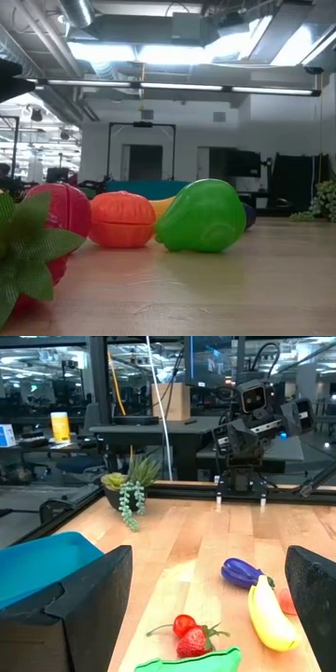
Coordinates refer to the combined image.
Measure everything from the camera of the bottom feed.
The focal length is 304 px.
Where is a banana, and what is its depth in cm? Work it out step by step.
Position in the image: (270, 617)
Endpoints: (253, 625), (280, 610)
Span in pixels = sqrt((280 - 253)^2 + (625 - 610)^2) = 31 px
True span ≈ 3.2 cm
Depth = focal length * true span / span in pixels = 304 * 3.2 / 31 = 31.4 cm
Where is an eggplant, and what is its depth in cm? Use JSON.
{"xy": [241, 573], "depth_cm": 39.9}
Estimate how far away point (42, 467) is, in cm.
369.5
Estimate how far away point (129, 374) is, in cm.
338.3
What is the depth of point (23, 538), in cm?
52.6
